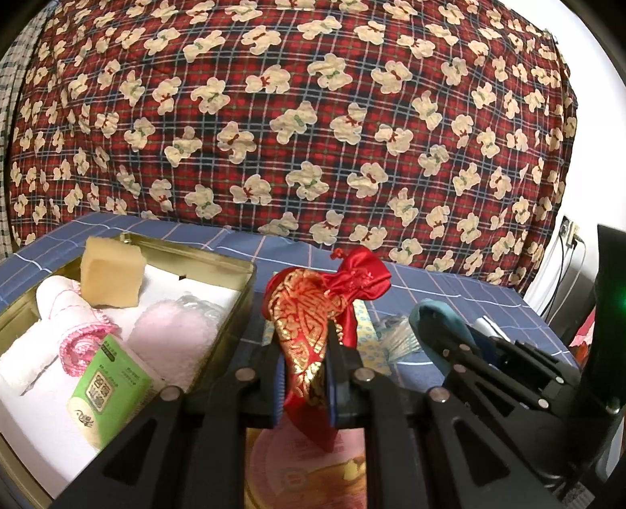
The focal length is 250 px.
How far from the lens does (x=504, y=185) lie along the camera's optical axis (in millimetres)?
438

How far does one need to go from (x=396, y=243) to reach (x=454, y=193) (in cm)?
17.5

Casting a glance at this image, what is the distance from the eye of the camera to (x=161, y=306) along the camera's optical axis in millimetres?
152

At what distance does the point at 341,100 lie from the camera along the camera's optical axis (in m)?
0.359

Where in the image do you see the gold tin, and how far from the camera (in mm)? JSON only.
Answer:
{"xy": [236, 280], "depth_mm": 263}

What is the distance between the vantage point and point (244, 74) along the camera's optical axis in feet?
1.073

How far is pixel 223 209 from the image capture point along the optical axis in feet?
1.446

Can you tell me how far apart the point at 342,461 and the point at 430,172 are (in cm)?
49.3

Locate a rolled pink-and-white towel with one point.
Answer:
(71,324)

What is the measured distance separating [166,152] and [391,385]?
486 millimetres

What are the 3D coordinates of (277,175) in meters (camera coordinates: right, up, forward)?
(-0.062, 0.140, 0.416)

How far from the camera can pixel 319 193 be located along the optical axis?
1.438ft

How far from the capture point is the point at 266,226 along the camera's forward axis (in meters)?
0.468

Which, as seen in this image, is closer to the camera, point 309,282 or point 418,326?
point 309,282

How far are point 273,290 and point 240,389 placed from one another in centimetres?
5.2

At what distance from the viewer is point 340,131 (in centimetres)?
38.7

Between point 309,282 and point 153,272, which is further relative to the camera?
point 153,272

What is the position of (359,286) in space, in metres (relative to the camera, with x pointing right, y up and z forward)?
(0.027, -0.018, 0.141)

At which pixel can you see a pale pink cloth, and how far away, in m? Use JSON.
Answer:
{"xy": [172, 332], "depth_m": 0.138}

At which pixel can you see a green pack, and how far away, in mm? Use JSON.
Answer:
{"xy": [111, 385], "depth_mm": 89}

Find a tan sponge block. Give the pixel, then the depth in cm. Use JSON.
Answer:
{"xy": [111, 272], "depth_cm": 16.3}

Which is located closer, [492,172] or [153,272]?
[153,272]
